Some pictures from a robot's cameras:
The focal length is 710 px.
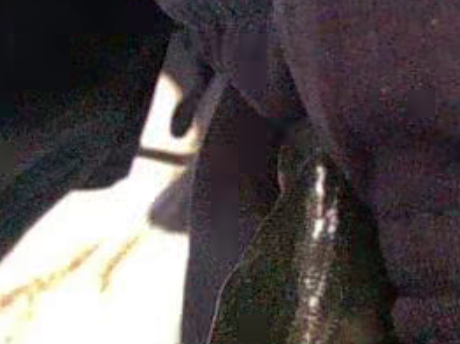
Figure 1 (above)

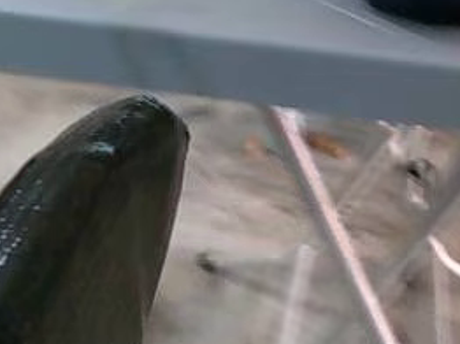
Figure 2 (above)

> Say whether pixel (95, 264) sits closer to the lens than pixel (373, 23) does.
yes
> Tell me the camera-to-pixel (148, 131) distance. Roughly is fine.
It's roughly 4 in from the lens.
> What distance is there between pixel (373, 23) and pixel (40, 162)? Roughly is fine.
About 13 in, straight-line.
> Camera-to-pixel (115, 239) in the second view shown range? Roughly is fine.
I'd estimate 3 in.
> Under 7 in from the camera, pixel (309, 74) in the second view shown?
no
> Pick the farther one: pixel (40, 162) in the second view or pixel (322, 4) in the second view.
Pixel (322, 4) in the second view is further away.
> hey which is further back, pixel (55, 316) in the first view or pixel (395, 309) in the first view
Pixel (55, 316) in the first view, I'd say.
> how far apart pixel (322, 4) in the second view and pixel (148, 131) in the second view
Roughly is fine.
Straight line: 13 in.
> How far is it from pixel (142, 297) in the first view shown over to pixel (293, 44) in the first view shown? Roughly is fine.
It comes to 33 in.
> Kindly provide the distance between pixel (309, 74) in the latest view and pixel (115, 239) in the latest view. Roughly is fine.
The distance is about 13 in.
